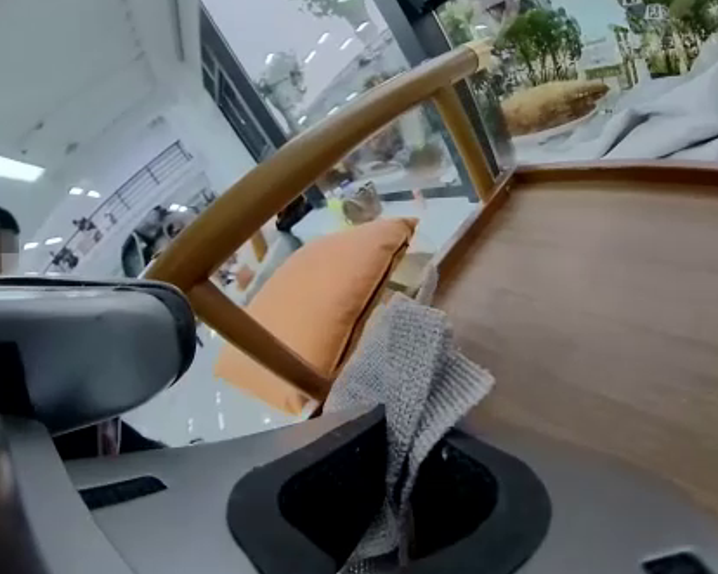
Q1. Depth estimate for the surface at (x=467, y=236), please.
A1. 193 mm.

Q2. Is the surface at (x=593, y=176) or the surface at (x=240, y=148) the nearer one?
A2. The surface at (x=593, y=176).

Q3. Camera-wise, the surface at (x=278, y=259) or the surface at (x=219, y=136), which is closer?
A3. The surface at (x=278, y=259).

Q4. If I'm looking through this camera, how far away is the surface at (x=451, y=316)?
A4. 161 mm.

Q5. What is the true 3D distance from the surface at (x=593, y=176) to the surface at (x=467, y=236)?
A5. 117 mm.

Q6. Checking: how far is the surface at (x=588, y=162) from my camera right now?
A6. 151 mm.

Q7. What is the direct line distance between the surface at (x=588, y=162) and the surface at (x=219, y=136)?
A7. 3359 mm.

